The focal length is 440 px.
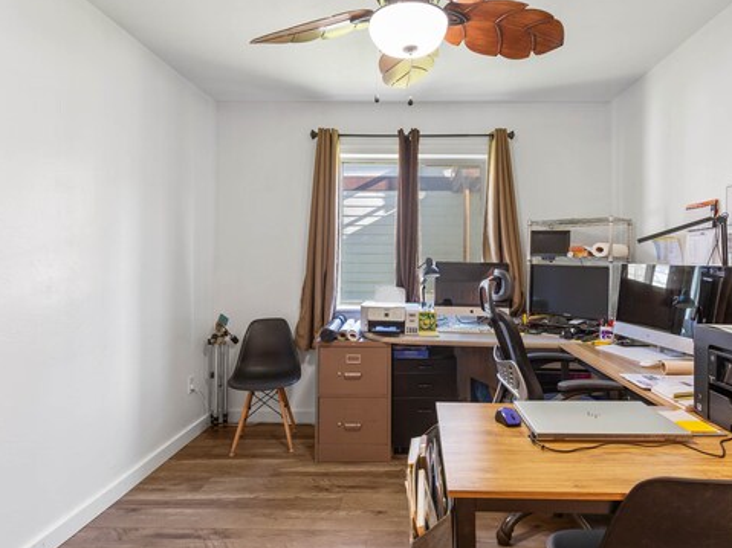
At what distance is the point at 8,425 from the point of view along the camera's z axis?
1.94 m

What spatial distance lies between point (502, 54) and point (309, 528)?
7.82 ft

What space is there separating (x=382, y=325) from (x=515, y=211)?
140 cm

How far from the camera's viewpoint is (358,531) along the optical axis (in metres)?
2.20

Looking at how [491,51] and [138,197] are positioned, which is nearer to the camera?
[491,51]

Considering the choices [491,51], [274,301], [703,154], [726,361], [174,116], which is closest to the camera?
[726,361]

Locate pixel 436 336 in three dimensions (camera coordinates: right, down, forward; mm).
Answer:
(477, 414, 2897)

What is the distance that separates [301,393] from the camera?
366 centimetres

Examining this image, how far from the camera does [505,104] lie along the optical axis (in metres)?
3.40

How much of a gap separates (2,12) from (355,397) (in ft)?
8.38

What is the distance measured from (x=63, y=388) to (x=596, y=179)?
12.1 ft

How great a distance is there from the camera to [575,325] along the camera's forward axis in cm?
293

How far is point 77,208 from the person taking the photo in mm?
2257

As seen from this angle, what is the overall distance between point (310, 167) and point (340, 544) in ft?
8.58

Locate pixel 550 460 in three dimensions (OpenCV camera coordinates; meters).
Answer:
(0.48, 0.48, 1.10)

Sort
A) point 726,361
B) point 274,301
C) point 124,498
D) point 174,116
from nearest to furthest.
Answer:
point 726,361, point 124,498, point 174,116, point 274,301

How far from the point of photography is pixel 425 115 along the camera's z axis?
348 centimetres

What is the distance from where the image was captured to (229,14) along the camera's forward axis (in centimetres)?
230

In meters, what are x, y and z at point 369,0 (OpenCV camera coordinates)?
(0.02, -1.35, 2.11)

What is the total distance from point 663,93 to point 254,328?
3.25 m

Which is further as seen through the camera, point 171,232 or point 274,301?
point 274,301

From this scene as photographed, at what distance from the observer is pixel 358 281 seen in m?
3.71
